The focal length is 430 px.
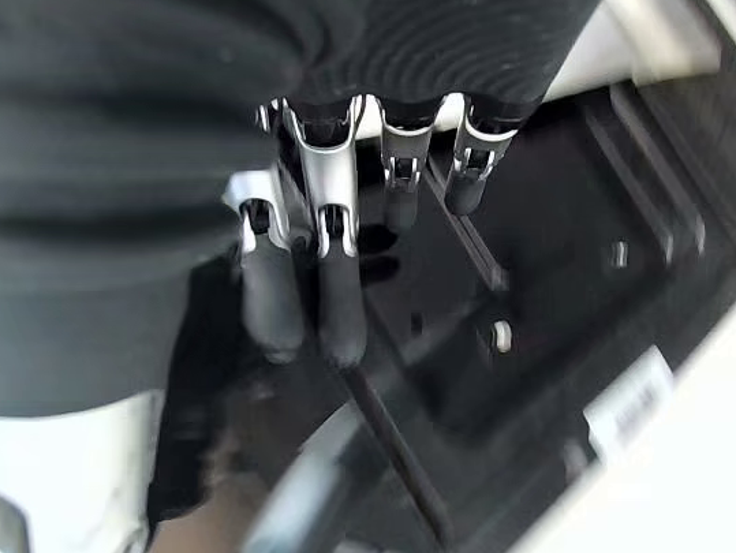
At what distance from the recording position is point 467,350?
0.508ft

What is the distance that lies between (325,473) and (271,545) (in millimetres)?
16

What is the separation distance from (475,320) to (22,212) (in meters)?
0.146

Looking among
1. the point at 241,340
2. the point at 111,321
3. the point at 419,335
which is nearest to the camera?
the point at 111,321

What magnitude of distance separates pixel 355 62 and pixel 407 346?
0.301 ft

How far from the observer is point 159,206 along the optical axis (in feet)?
0.172

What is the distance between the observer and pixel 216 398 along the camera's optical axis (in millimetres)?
92

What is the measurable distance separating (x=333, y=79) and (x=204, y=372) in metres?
0.064

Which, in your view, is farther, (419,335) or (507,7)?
(419,335)

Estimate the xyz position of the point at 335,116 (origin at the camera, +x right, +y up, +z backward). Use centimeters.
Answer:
(-0.8, 3.7, -10.2)

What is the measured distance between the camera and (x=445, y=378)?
0.469 feet

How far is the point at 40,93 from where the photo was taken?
4.1 cm

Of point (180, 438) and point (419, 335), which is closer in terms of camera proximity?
point (180, 438)

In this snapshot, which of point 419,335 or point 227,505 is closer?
point 227,505

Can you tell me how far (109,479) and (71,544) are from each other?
0.014 meters

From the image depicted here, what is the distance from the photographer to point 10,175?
0.142 ft

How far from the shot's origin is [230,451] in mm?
90

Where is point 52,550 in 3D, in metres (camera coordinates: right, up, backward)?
(-0.055, -0.048, -0.073)

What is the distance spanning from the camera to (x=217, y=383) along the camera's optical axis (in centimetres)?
9.3

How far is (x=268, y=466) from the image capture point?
9.3 cm

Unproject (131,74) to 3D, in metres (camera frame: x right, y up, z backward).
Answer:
(-0.024, 0.020, -0.044)

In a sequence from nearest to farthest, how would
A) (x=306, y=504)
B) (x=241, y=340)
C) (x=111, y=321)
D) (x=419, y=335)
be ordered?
(x=111, y=321) < (x=306, y=504) < (x=241, y=340) < (x=419, y=335)

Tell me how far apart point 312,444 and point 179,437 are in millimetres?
27
